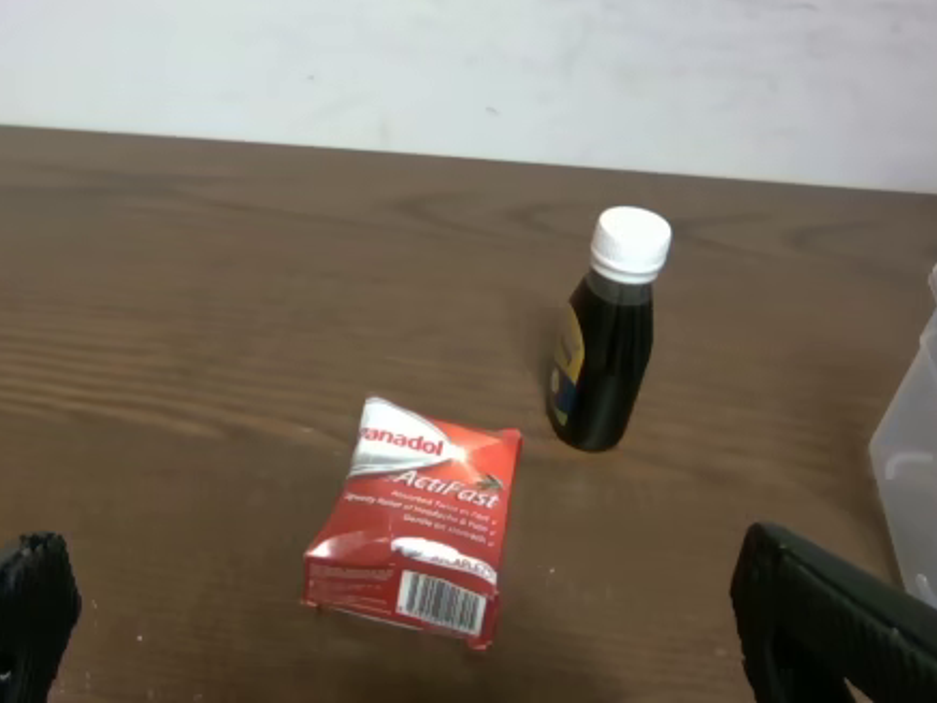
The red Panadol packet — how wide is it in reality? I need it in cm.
It's about 6.0 cm across.
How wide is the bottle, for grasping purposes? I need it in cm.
3.7 cm
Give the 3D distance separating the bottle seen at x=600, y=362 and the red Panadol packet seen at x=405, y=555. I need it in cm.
Just about 11.9 cm.
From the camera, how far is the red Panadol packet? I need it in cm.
The camera is 24.1 cm from the red Panadol packet.
